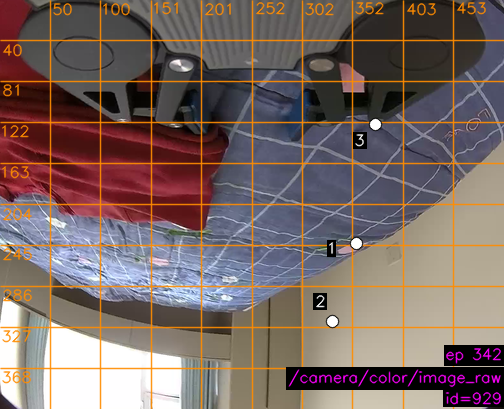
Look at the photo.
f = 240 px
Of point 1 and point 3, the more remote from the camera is point 1.
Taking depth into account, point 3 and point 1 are 22.1 cm apart.
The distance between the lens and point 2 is 132.0 cm.
